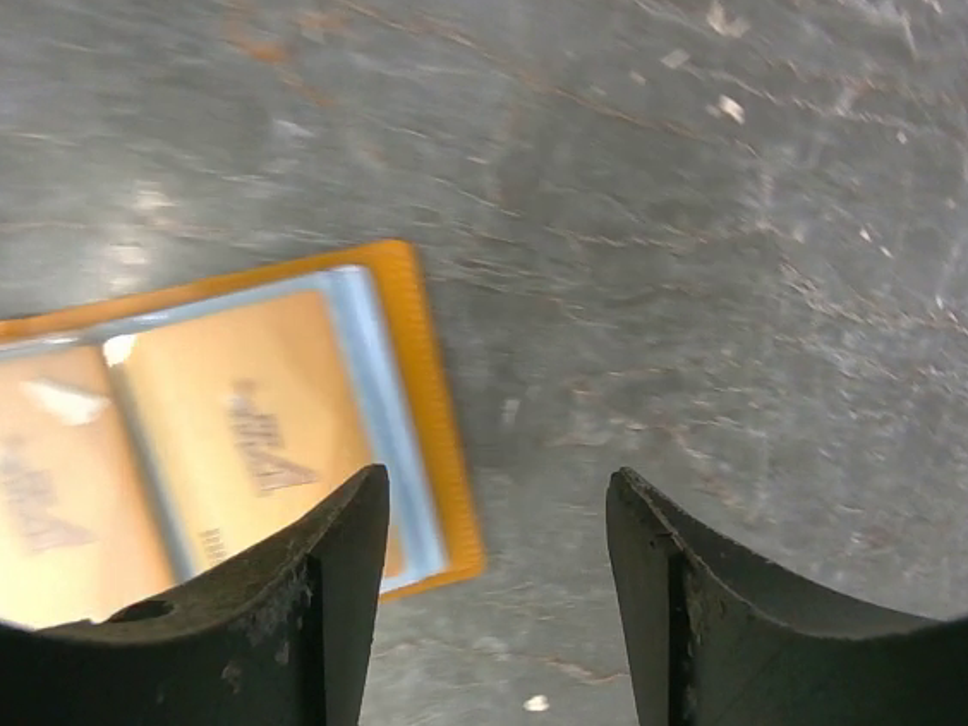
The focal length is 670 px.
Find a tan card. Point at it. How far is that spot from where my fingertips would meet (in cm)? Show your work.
Where the fingertips would meet: at (495, 483), depth ≈ 14.9 cm
Tan card: at (246, 411), depth ≈ 18.2 cm
Forward = object depth - fingertip depth = 18.2 - 14.9 = 3.3 cm
Right of the fingertips ≈ -6.8 cm
Down from the fingertips ≈ -1.6 cm
Straight-line distance = sqrt(forward^2 + right^2 + down^2) = sqrt(3.3^2 + (-6.8)^2 + (-1.6)^2) = 7.7 cm
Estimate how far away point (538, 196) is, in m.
0.196
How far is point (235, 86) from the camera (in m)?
0.172
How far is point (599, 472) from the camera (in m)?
0.218
